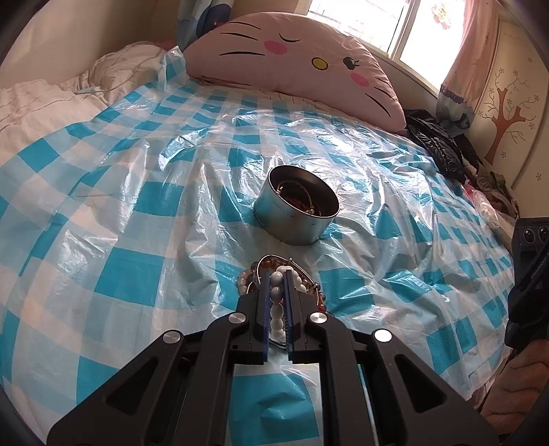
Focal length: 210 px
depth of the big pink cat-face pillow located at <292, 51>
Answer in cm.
Maybe 65.7 centimetres.

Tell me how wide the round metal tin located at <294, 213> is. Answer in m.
About 0.087 metres across.

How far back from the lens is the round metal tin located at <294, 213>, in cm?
Depth: 22.2 centimetres.

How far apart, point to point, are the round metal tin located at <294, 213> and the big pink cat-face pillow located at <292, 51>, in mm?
Looks like 823 millimetres.

